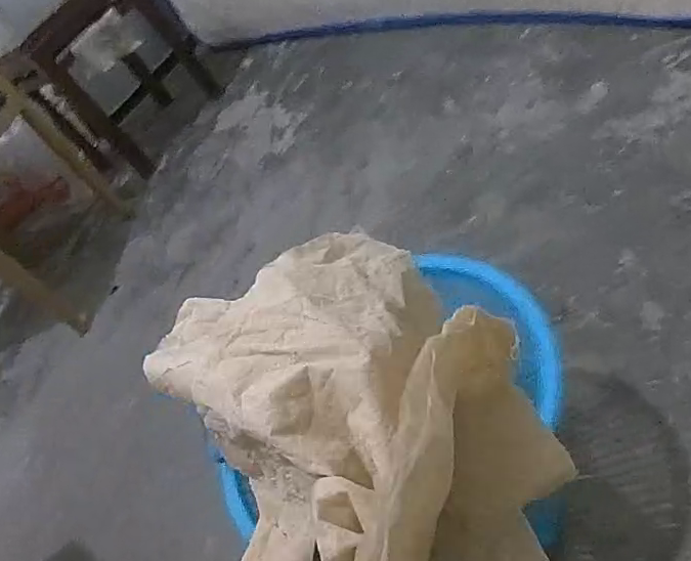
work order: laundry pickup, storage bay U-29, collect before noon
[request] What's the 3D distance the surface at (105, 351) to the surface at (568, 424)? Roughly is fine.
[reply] 78 cm
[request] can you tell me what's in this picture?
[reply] a crumpled cream cloth is piled over a round blue tub on a worn grey floor, with some wooden furniture legs off to the upper left.
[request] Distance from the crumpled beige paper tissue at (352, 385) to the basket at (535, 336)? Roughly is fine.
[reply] 28 cm
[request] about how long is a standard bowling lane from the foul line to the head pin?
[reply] it's about 60 feet, or roughly 18.3 metres.
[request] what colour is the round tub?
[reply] it's bright blue.
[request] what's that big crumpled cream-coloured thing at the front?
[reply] it looks like a bunched-up piece of cloth.
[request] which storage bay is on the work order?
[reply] bay U-29
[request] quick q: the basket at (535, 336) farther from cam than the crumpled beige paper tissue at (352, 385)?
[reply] yep
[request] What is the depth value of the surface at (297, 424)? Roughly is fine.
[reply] 11 cm
